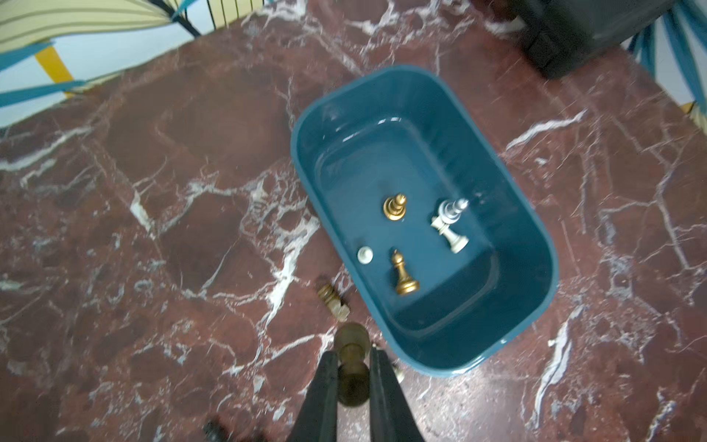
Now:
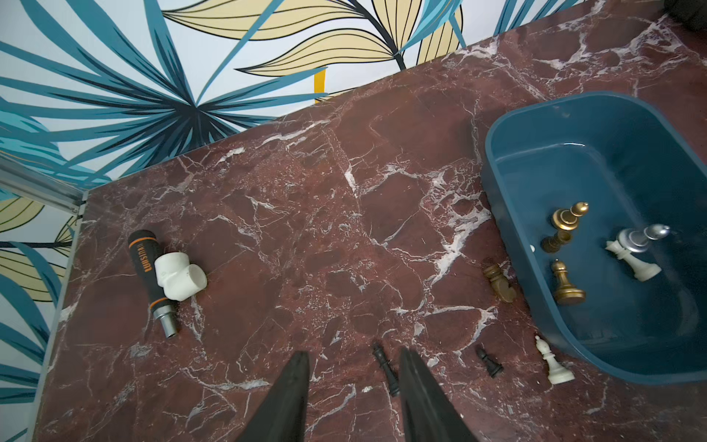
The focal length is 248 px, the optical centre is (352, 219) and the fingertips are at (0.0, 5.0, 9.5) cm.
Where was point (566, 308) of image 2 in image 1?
[404, 301]
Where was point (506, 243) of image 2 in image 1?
[337, 252]
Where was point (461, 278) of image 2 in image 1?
[297, 307]
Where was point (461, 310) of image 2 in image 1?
[301, 343]
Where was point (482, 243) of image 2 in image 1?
[314, 259]
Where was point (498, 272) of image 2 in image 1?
[330, 291]
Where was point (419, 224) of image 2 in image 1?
[243, 255]
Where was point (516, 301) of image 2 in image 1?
[352, 314]
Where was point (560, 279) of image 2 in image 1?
[400, 272]
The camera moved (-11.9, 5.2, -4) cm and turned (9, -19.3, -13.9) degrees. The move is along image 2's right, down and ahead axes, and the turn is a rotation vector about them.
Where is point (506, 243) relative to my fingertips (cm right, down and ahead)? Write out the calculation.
Same point in image 1: (337, 252)
Lens distortion: small
Without the rotation = (337, 252) rotated by (-9, 19.3, 13.9) degrees = (409, 300)
Parallax in x = 409 - 506 = -97 px
Pixels from centre = 409 - 352 = 57 px
Depth = (focal length * move right - pixels from centre * move ahead) / parallax = (248 * (-11.9) - 57 * (-4)) / (-97) = (-2951.2 - (-228)) / (-97) = -2723.2 / (-97) = 28.1 cm
Right of the camera = (x - centre x) * depth / focal length = (506 - 352) * 28.1 / 248 = 17.4 cm
Down from the camera = (y - centre y) * depth / focal length = (243 - 219) * 28.1 / 248 = 2.7 cm
Offset = (right, down, depth) - fingertips = (17.4, 2.7, 28.1) - (0.0, 5.0, 9.5) = (17.4, -2.3, 18.6) cm
Between the fingers? no
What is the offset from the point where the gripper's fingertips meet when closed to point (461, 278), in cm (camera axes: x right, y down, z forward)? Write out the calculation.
Same point in image 1: (297, 307)
Lens distortion: small
Without the rotation = (297, 307) rotated by (-9, 19.3, 13.9) degrees = (355, 343)
Parallax in x = 355 - 461 = -106 px
Pixels from centre = 355 - 352 = 3 px
Depth = (focal length * move right - pixels from centre * move ahead) / parallax = (248 * (-11.9) - 3 * (-4)) / (-106) = (-2951.2 - (-12)) / (-106) = -2939.2 / (-106) = 27.7 cm
Right of the camera ~ 12.2 cm
Down from the camera ~ 6.2 cm
Offset = (right, down, depth) - fingertips = (12.2, 6.2, 27.7) - (0.0, 5.0, 9.5) = (12.2, 1.2, 18.2) cm
Between the fingers? no
